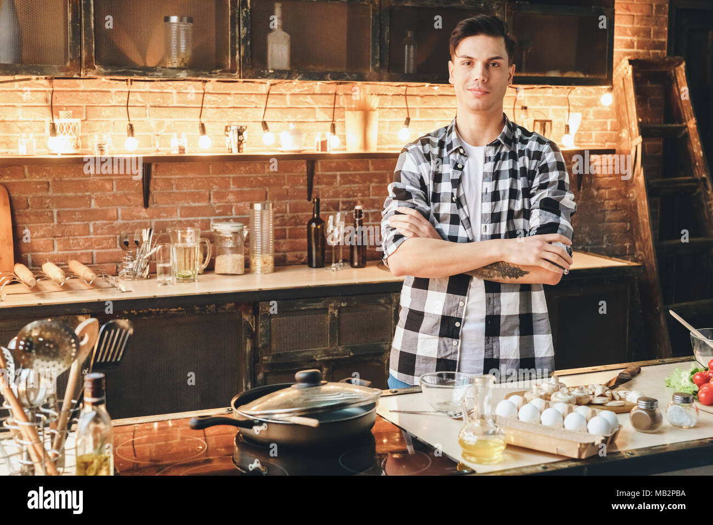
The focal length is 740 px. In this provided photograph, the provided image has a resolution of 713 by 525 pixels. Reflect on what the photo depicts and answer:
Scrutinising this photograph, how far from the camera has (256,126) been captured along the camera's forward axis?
384 centimetres

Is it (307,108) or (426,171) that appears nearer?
(426,171)

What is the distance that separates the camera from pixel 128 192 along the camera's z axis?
142 inches

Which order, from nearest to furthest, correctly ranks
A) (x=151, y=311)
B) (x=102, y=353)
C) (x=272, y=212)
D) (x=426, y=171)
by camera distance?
(x=102, y=353) < (x=426, y=171) < (x=151, y=311) < (x=272, y=212)

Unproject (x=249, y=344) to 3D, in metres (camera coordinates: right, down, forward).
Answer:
(-0.47, 0.36, 3.23)

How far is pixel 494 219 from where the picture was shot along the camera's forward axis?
7.45ft

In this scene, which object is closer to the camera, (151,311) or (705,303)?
(151,311)

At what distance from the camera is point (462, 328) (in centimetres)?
219

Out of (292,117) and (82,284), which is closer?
(82,284)

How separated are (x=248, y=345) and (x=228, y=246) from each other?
60cm

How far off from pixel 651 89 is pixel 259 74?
8.37ft

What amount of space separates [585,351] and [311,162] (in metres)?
1.73

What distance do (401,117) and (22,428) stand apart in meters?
3.21

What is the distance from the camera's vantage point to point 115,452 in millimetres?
1484

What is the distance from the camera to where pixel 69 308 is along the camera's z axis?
294cm

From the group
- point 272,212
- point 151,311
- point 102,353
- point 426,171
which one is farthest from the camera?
point 272,212

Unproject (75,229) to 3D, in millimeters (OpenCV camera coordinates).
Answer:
(-1339, -157, 3535)

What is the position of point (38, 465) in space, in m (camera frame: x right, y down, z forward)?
(-0.52, 0.33, 1.21)

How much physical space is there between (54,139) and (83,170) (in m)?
0.20

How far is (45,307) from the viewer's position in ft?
9.53

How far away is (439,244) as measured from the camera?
218 centimetres

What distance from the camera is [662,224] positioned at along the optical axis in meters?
4.70
